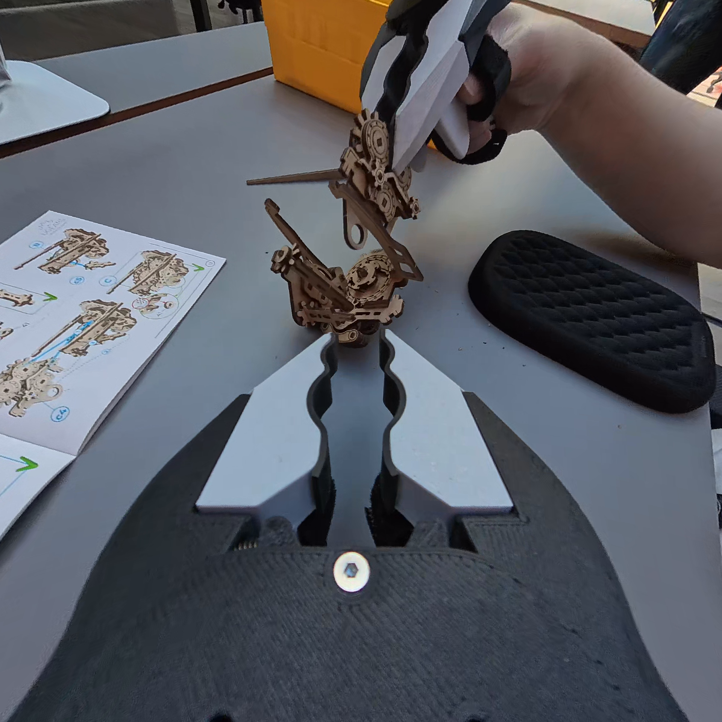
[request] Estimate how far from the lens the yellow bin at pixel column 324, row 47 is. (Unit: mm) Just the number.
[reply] 355
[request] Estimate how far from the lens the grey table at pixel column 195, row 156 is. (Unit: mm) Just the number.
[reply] 298
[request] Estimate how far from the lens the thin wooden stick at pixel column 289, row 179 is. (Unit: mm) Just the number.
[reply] 294
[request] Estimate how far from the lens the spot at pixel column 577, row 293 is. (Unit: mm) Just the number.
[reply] 236
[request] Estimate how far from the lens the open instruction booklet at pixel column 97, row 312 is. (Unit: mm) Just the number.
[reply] 190
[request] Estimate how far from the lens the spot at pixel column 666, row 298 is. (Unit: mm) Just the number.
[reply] 247
